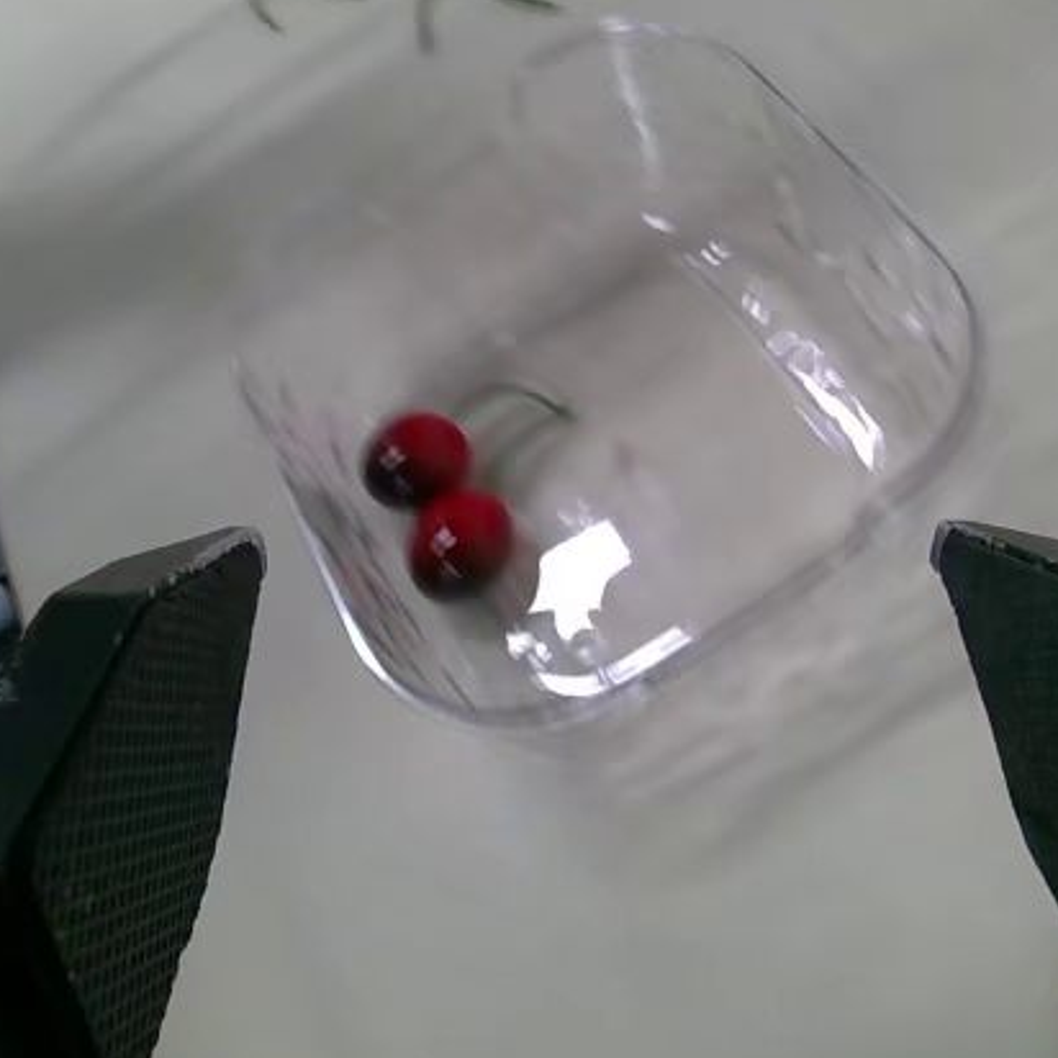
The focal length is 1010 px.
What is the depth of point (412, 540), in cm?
26.8
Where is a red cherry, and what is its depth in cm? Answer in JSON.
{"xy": [460, 532], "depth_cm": 26.1}
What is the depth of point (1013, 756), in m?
0.090
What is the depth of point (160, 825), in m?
0.072
